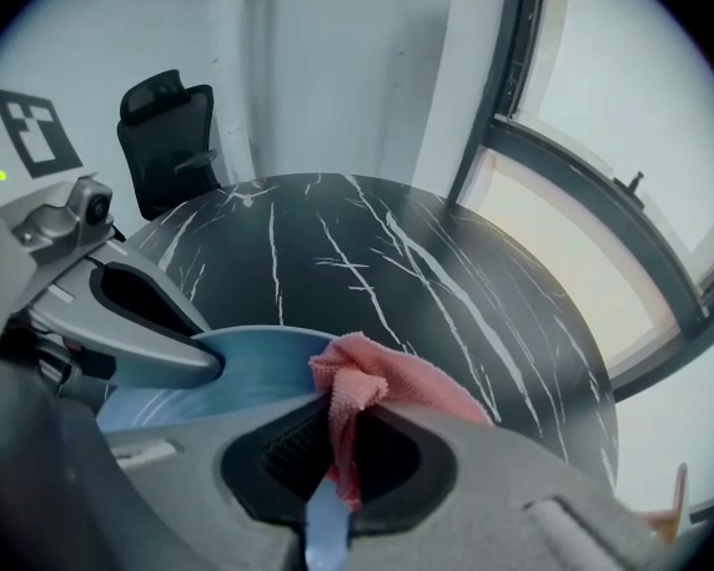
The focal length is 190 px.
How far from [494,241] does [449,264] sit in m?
0.148

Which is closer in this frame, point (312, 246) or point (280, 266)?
point (280, 266)

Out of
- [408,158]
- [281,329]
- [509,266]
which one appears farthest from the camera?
[408,158]

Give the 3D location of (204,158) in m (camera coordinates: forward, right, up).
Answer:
(0.438, -0.484, 0.419)

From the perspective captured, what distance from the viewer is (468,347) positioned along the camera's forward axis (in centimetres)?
14.5

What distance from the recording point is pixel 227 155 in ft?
1.938

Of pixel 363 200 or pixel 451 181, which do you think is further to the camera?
pixel 451 181

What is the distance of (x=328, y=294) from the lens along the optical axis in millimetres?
165

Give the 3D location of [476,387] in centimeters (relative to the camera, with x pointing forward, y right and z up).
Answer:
(12.2, 9.4, -7.8)

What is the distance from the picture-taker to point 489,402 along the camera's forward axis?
0.375ft

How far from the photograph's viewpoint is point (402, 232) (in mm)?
250

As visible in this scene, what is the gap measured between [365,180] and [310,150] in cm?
36.6

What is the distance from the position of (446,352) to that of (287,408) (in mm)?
124

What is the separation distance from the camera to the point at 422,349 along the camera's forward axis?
0.140m

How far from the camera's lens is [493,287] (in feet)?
0.661

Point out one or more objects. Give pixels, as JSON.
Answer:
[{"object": "pink cloth", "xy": [381, 383]}]

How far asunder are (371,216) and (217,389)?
0.268m

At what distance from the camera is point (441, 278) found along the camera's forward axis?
0.648 feet
